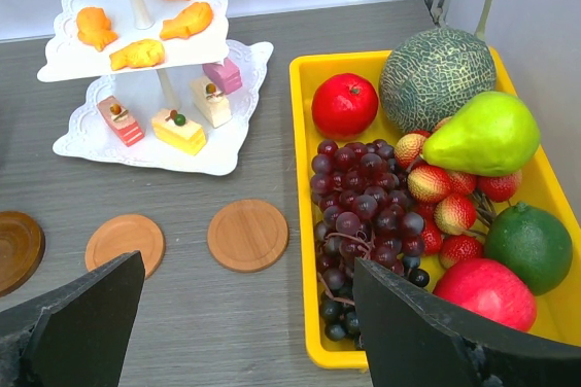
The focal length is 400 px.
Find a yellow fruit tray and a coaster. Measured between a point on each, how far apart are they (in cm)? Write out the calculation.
Yellow fruit tray: at (558, 307), depth ≈ 36.4 cm
Coaster: at (247, 232), depth ≈ 44.4 cm
Difference across the image ≈ 29.2 cm
Depth difference = 44.4 − 36.4 = 8.0 cm
Total distance = √(difference across the image² + depth difference²) = √(29.2² + 8.0²) = 30.3 cm
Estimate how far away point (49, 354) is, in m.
0.085
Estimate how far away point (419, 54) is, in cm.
40.8
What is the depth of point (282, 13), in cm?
65.4
